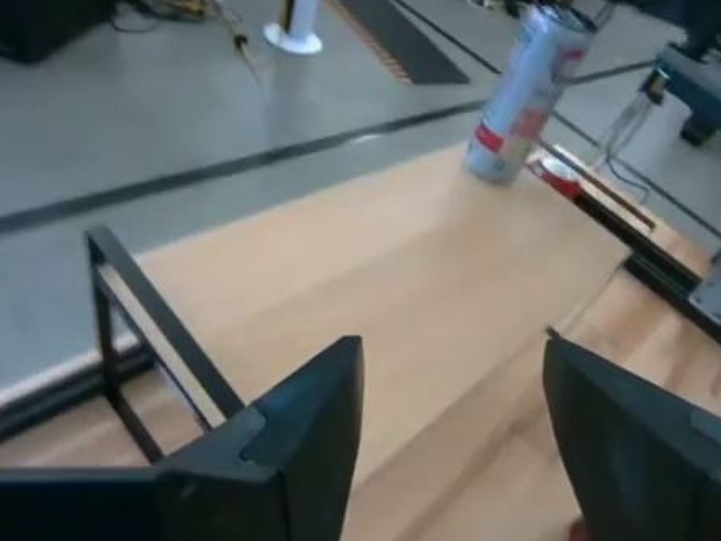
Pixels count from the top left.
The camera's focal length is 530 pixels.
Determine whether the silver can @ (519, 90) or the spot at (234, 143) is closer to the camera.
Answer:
It's the silver can @ (519, 90).
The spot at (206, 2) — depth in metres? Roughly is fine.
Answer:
Looks like 2.7 m.
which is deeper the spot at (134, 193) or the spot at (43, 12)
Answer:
The farther one is the spot at (43, 12).
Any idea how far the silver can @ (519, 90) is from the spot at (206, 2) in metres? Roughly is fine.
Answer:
Just about 2.7 m.
